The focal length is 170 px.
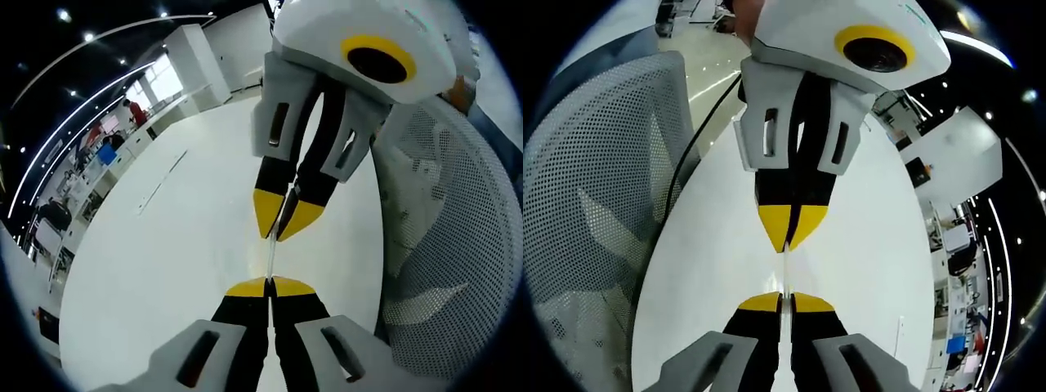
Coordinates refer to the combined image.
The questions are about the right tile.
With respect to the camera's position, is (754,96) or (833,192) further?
(833,192)

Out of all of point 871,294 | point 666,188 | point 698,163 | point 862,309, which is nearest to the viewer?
point 666,188

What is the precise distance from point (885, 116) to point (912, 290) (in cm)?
611.9

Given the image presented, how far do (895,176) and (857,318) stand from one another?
0.813 metres

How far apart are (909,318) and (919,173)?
7.273ft

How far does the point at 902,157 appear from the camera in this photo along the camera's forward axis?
2264 millimetres

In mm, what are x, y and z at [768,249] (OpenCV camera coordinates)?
(-23, 55, 234)

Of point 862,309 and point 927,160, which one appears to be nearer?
point 862,309

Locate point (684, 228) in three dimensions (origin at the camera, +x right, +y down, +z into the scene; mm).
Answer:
(-120, 23, 180)

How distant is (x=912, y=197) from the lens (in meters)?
0.891

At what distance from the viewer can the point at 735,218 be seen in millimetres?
225

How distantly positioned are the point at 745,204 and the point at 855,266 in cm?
25.0

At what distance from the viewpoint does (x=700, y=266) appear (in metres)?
0.175

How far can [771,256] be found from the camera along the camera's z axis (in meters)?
0.232

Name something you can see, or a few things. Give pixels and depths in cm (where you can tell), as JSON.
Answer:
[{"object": "white table", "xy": [865, 245], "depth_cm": 37.1}, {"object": "mesh chair", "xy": [596, 163]}]

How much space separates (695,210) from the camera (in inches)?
7.75

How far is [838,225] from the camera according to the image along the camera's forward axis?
1.112ft

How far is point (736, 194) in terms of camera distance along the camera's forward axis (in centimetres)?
23.9
